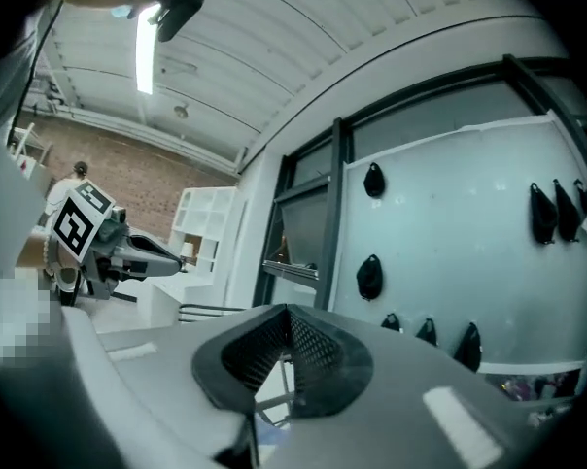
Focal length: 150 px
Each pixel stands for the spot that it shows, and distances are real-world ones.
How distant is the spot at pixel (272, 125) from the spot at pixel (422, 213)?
6.1 ft.
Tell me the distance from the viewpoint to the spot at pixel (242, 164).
7.6 ft.
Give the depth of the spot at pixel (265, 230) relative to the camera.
5.6 ft.
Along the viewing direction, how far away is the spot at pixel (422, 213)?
2.1 ft.
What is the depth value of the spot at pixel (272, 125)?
5.3 ft.
